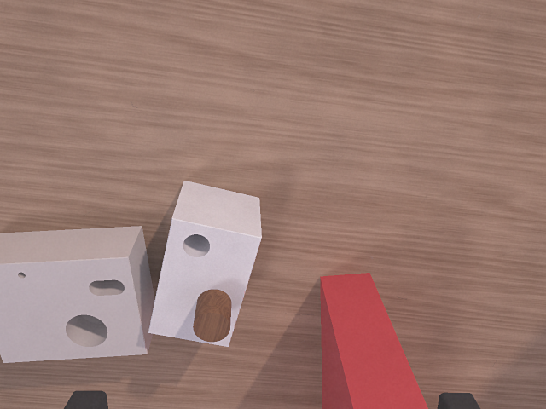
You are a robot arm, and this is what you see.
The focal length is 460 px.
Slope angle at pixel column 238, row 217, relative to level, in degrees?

90 degrees

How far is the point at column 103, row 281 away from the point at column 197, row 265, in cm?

8 centimeters

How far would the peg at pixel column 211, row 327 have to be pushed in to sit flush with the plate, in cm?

2 centimeters

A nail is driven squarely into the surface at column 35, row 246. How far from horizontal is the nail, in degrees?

0 degrees

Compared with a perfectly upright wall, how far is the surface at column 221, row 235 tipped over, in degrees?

90 degrees

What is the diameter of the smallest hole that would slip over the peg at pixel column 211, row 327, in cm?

2 centimeters

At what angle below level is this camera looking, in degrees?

64 degrees

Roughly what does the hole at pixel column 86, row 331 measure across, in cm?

3 centimeters

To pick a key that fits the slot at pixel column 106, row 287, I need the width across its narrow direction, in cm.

1 centimeter

